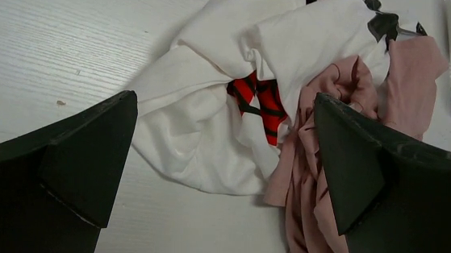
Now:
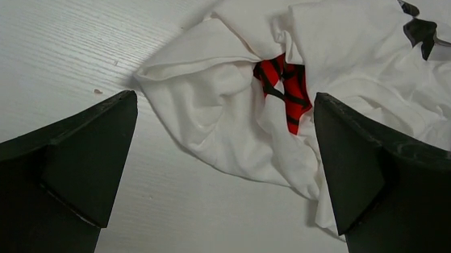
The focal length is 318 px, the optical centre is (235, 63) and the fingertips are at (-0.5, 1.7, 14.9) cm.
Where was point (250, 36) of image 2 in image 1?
[220, 58]
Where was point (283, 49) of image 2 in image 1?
[254, 67]
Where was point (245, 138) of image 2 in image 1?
[227, 156]
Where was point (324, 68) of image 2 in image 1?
[296, 79]
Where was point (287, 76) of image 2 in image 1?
[261, 89]
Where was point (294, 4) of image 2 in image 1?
[259, 21]
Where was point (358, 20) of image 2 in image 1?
[324, 25]
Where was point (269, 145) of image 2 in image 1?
[251, 159]
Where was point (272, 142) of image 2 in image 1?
[253, 156]
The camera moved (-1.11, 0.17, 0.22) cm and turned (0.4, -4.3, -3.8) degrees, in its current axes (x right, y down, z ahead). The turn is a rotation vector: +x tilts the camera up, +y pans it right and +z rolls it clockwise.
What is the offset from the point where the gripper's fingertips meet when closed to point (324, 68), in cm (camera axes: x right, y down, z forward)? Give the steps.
Match in image 1: (296, 79)
Lens distortion: too large to triangulate
Estimated depth: about 32.6 cm
Right of the camera = (x - centre x) * depth / focal length = (324 - 235) * 32.6 / 318 = 9.1 cm
Down from the camera = (y - centre y) * depth / focal length = (68 - 63) * 32.6 / 318 = 0.5 cm
Offset = (right, down, depth) - fingertips = (9.1, 0.5, 32.6) - (-0.5, 1.7, 14.9) = (9.6, -1.2, 17.7) cm
Between the fingers? no
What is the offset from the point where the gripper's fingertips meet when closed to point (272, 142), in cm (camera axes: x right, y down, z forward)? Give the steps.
Match in image 1: (253, 156)
Lens distortion: too large to triangulate
Estimated depth: about 33.1 cm
Right of the camera = (x - centre x) * depth / focal length = (272 - 235) * 33.1 / 318 = 3.9 cm
Down from the camera = (y - centre y) * depth / focal length = (142 - 63) * 33.1 / 318 = 8.2 cm
Offset = (right, down, depth) - fingertips = (3.9, 8.2, 33.1) - (-0.5, 1.7, 14.9) = (4.4, 6.5, 18.2) cm
Between the fingers? no
